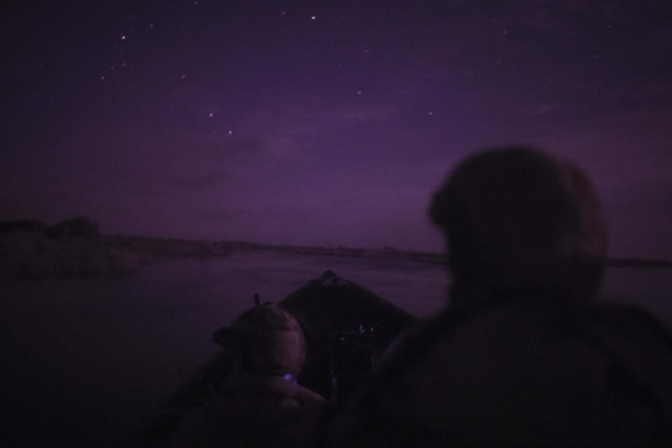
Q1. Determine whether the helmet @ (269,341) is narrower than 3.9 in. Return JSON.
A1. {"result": false}

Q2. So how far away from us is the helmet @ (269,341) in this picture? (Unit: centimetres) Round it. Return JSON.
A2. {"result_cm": 128}

